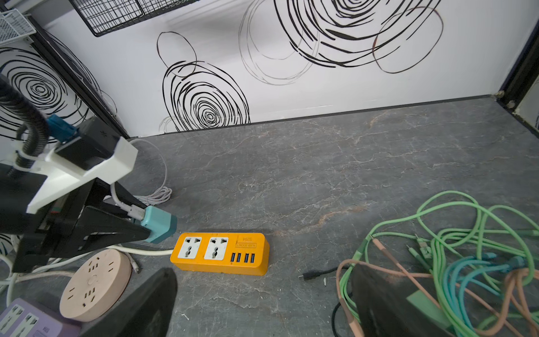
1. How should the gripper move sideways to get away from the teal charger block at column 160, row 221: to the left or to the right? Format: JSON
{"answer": "right"}
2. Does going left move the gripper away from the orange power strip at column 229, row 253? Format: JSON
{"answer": false}
